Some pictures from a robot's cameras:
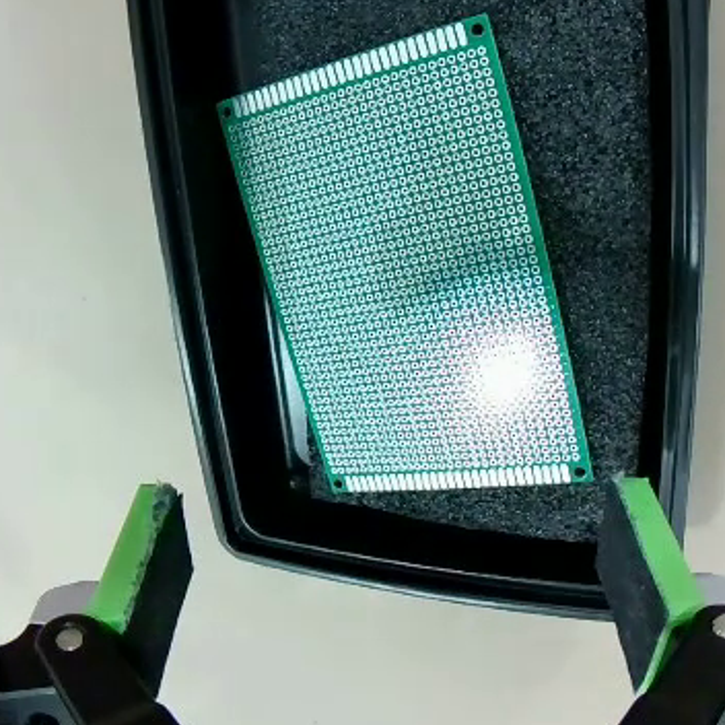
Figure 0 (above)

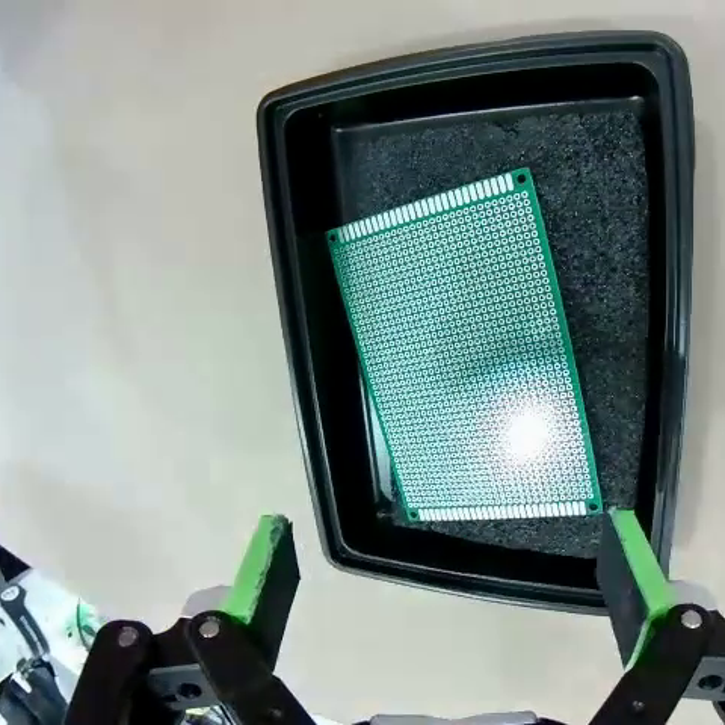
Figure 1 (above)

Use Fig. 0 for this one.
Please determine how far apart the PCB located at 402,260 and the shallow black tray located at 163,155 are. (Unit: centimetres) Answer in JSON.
{"value_cm": 6.9}
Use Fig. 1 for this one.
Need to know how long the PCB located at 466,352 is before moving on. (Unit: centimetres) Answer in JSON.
{"value_cm": 12.1}
